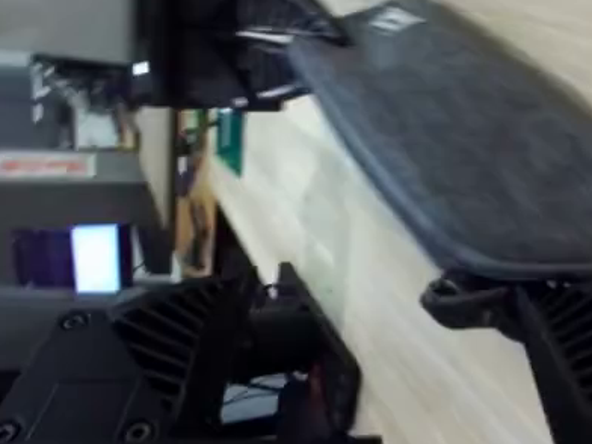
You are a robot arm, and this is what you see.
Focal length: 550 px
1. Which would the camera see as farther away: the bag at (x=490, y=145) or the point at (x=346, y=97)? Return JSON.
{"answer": "point at (x=346, y=97)"}
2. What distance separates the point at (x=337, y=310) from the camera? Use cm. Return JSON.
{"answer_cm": 49.9}
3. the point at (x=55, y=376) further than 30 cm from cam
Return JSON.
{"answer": false}
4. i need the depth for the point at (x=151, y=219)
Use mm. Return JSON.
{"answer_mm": 2918}
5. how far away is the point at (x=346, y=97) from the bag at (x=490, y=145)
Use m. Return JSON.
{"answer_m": 0.071}
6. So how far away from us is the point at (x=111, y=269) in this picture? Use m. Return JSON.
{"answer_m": 2.096}
